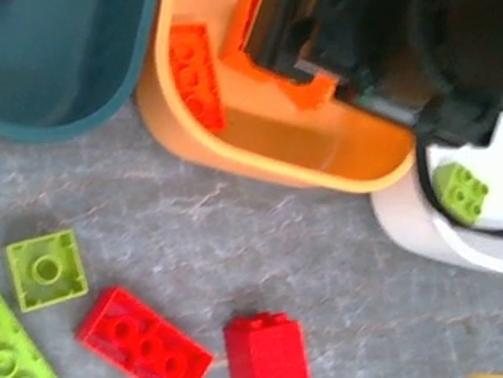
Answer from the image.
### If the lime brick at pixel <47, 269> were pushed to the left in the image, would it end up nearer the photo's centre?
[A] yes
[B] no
B

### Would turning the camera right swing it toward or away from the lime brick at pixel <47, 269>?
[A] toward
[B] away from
B

